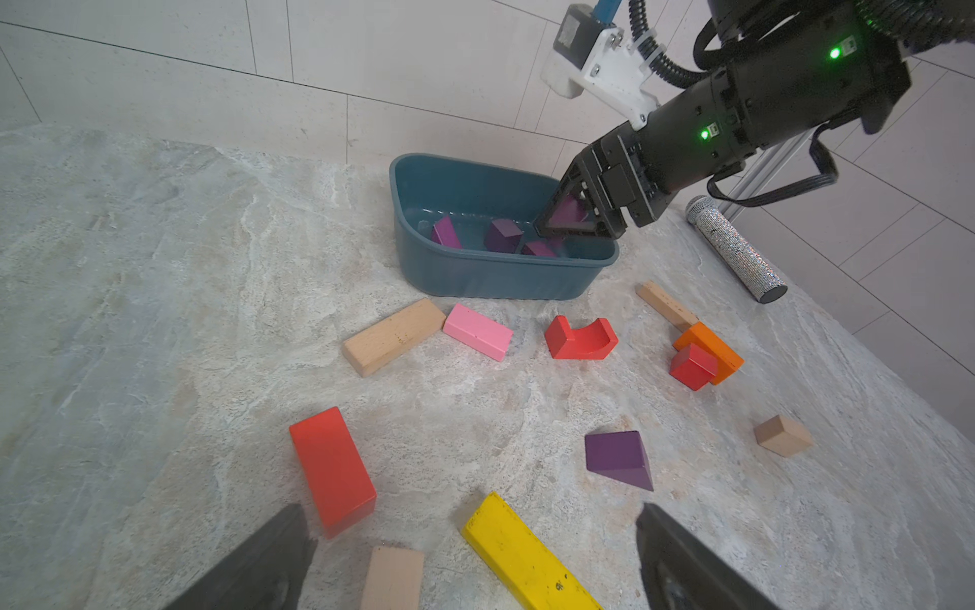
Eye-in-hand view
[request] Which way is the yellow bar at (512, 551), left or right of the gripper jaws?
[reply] right
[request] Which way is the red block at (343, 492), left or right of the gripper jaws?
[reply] left
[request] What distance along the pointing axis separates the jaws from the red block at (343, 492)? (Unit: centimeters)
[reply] roughly 6.9 cm
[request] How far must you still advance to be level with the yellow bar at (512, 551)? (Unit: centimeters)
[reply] roughly 6.2 cm
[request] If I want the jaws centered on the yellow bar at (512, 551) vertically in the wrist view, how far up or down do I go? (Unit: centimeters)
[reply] 13.0 cm down
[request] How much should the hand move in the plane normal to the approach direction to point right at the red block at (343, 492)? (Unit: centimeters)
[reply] 7.8 cm left, then 8.7 cm down
